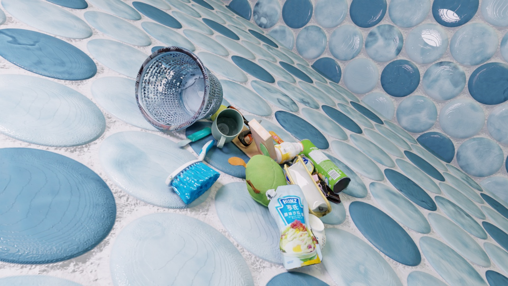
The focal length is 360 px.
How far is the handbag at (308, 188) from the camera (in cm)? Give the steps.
Edge pixels: (293, 163), (325, 215)
Actual span: about 16.9 cm
Apparent span = sqrt((325 - 293)^2 + (215 - 163)^2) = 61 px
Depth = focal length * actual span / apparent span = 360 * 16.9 / 61 = 99.7 cm
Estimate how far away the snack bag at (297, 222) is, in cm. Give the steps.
Edge pixels: (282, 185), (304, 265)
Actual span: about 19.1 cm
Apparent span = sqrt((304 - 282)^2 + (265 - 185)^2) = 83 px
Depth = focal length * actual span / apparent span = 360 * 19.1 / 83 = 82.8 cm
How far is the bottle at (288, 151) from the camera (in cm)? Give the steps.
Edge pixels: (276, 154), (303, 145)
Actual span: about 9.0 cm
Apparent span = sqrt((303 - 276)^2 + (154 - 145)^2) = 28 px
Depth = focal length * actual span / apparent span = 360 * 9.0 / 28 = 115.7 cm
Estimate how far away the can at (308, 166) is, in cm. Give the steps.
Edge pixels: (285, 177), (313, 163)
Actual span: about 10.0 cm
Apparent span = sqrt((313 - 285)^2 + (177 - 163)^2) = 31 px
Depth = focal length * actual span / apparent span = 360 * 10.0 / 31 = 116.1 cm
